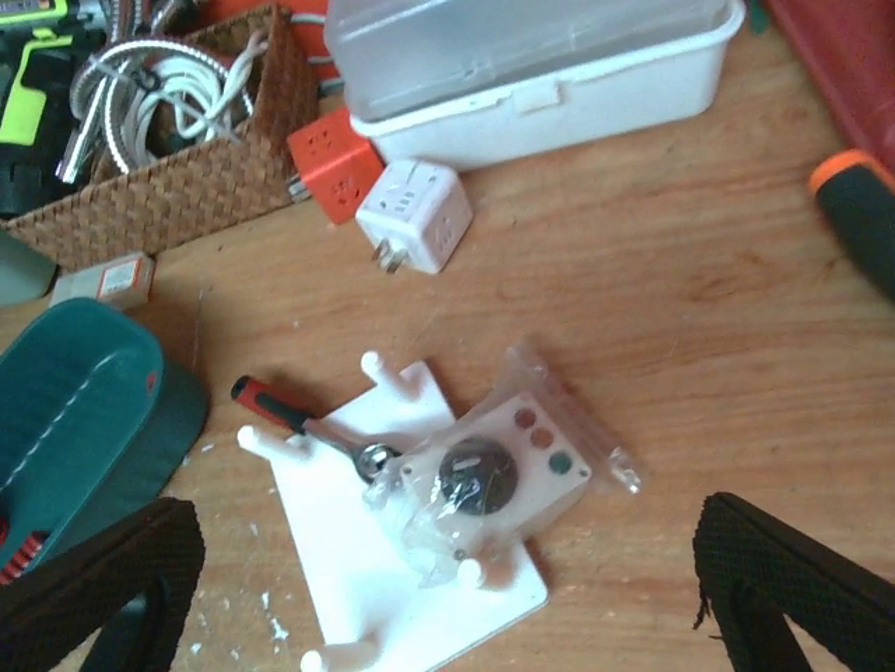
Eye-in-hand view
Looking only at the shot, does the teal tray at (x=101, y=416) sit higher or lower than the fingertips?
higher
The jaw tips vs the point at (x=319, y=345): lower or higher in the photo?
lower
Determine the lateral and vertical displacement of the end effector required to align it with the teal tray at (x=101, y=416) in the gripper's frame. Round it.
28 cm left, 18 cm down
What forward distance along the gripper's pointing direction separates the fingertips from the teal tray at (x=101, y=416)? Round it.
roughly 28 cm
